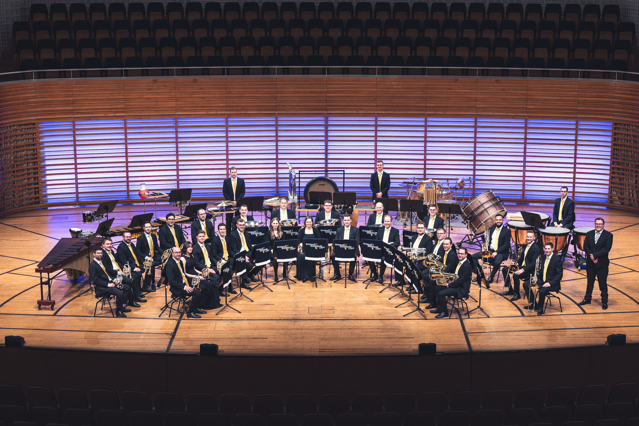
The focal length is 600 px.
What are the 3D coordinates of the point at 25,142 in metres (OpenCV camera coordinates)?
(-8.52, -2.04, 17.50)

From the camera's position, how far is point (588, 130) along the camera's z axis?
18.1 metres

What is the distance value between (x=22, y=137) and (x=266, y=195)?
7230 millimetres

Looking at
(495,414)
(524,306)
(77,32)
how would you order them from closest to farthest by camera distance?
1. (495,414)
2. (524,306)
3. (77,32)

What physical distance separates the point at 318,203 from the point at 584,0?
41.5 ft

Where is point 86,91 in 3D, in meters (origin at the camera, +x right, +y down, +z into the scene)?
(-6.83, -3.56, 17.72)

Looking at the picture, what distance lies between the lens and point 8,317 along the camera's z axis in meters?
10.3

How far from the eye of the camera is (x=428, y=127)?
18.5 m

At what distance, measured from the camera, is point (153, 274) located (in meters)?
11.7

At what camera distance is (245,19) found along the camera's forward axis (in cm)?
1912

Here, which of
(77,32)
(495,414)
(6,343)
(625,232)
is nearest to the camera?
(495,414)

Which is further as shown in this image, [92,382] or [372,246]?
[372,246]

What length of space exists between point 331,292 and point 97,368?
5.07 metres

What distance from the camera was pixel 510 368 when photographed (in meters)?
7.69

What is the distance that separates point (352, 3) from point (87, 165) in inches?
386

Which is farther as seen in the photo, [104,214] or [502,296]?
[104,214]

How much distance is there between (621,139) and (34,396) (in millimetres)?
16787

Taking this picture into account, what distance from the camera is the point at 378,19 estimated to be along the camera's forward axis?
62.4 ft

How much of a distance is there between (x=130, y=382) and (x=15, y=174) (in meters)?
12.1

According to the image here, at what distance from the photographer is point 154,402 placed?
7051mm

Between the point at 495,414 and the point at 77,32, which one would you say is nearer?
the point at 495,414

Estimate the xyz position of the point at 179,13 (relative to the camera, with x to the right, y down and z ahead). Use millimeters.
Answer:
(-4457, -6370, 19281)

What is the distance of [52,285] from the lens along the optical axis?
11930 millimetres
